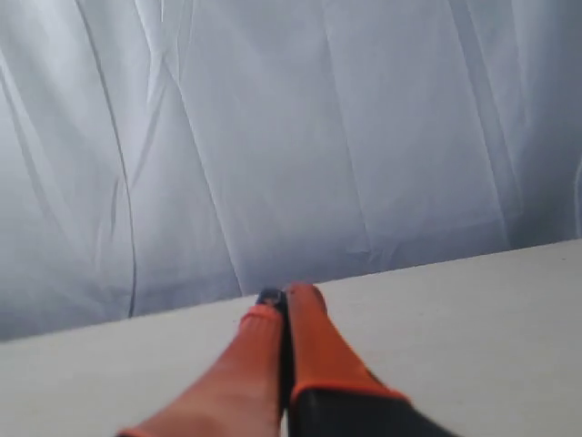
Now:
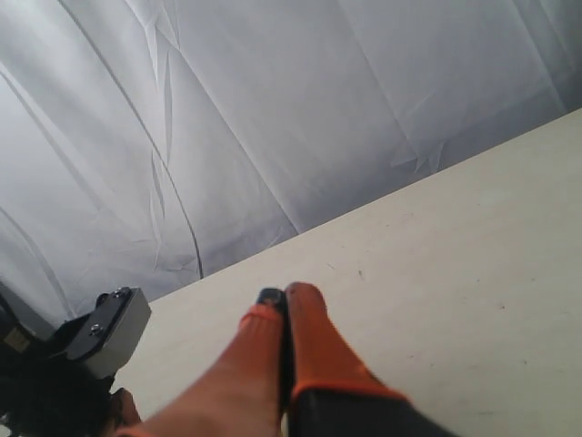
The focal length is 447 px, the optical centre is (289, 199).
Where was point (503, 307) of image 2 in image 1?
hidden
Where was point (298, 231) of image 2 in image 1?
[242, 293]
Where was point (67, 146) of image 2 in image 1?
[35, 147]
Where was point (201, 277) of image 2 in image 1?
[129, 314]
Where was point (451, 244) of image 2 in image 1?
[387, 344]
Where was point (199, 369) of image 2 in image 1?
[104, 414]
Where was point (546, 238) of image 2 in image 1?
[475, 360]
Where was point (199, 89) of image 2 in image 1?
[186, 132]
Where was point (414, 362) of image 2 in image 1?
out of view
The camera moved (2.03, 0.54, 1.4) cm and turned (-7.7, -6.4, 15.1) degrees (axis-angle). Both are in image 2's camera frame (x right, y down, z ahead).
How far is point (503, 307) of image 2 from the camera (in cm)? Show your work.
In image 1: hidden, so can't triangulate
Depth by eye ≈ 39.3 cm
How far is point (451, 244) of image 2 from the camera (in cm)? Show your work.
In image 1: (387, 344)
Lens distortion: small
Corrected for the turn = (387, 344) rotated by (7.7, 6.4, -15.1) degrees = (464, 248)
Disparity in x = 464 − 451 = 13 px
Pixels from centre = 464 − 289 = 175 px
Depth = (focal length × move right − pixels from centre × move ahead) ÷ disparity = (447 × 2.03 − 175 × 1.4) ÷ 13 = (907.41 − 245) ÷ 13 = 662.41 ÷ 13 = 51.0 cm
